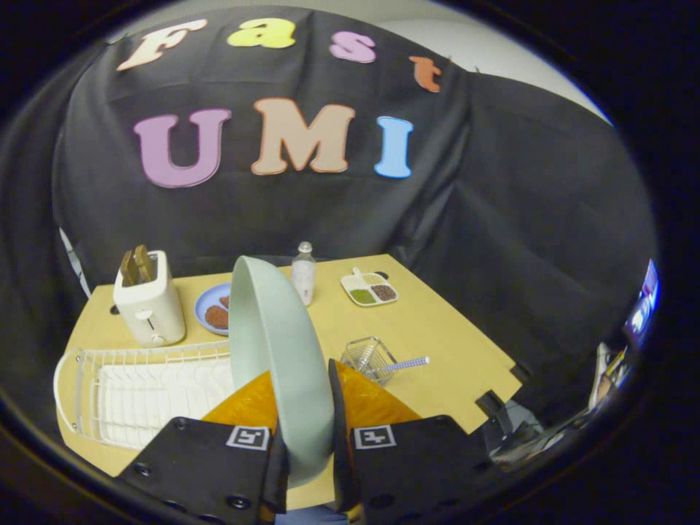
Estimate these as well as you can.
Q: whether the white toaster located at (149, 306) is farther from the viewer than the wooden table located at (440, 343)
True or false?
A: False
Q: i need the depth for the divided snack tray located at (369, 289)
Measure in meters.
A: Around 0.730 meters
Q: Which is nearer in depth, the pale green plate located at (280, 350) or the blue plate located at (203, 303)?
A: The pale green plate
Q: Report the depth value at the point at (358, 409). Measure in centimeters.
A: Around 8.1 centimeters
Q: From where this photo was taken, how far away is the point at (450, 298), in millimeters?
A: Around 1186 millimeters
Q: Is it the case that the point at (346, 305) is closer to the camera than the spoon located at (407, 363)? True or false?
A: False
